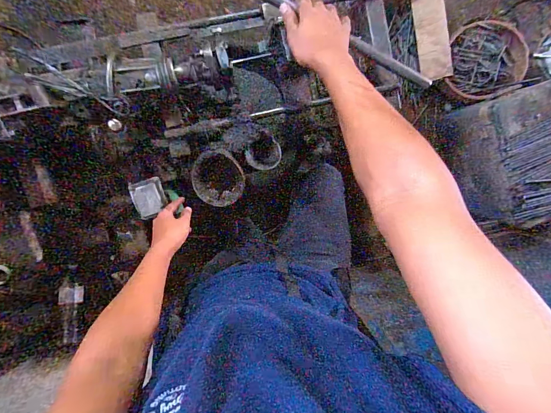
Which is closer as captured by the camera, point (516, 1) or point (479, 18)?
point (479, 18)

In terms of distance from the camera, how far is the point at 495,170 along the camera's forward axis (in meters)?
1.133

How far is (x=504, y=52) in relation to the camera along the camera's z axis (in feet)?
3.997

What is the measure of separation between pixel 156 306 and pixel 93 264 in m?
0.428

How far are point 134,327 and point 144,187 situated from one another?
38.1cm

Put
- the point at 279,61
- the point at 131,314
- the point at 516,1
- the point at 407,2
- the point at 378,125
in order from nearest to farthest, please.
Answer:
the point at 378,125, the point at 131,314, the point at 279,61, the point at 407,2, the point at 516,1

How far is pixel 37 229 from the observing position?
0.724m

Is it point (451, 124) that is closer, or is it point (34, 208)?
point (34, 208)

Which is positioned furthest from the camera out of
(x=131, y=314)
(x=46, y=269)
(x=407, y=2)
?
(x=407, y=2)

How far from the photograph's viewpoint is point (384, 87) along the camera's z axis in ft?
2.254

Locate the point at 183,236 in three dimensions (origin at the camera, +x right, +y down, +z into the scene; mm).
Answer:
(-171, 56, 596)

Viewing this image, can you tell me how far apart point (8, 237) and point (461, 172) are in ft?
4.873

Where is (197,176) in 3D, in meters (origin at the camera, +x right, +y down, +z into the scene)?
(-0.173, -0.068, 0.716)

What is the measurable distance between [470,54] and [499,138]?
1.262 ft

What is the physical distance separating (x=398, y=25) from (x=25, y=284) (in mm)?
1546

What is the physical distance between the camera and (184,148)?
0.692 meters

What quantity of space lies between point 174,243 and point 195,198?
180mm

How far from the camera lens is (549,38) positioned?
1.324m

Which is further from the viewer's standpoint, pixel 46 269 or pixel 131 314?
pixel 46 269

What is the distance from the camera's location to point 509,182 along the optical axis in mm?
1117

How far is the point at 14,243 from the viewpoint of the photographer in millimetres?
736

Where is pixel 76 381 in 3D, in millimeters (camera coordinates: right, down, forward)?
(-203, 179, 330)

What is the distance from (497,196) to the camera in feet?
3.757
